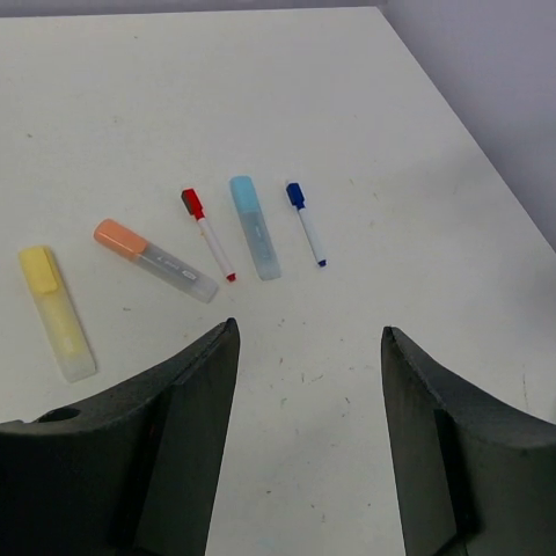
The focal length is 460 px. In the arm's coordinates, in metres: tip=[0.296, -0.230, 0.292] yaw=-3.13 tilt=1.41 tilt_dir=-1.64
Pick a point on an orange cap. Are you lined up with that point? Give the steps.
Orange cap: at (122, 239)
Spot straight below the gripper: (175, 451)
Error right in the image ≈ -0.079 m
Error up in the image ≈ 0.173 m
Image right, in the arm's axes = (cos(yaw), sin(yaw)) = (cos(-3.13), sin(-3.13)) = (-1.000, -0.012)
Image up, in the arm's axes = (-sin(yaw), cos(yaw)) = (0.012, -1.000)
Move = error right × image right + error up × image up = -0.079 × (-1.000, -0.012) + 0.173 × (0.012, -1.000) = (0.081, -0.172) m
New position = tip + move = (0.296, -0.230) + (0.081, -0.172) = (0.377, -0.402) m
Length of the move = √(0.081² + (-0.172)²) = 0.190 m
Lined up (within 0.02 m)? 0.190 ≥ 0.02, so no
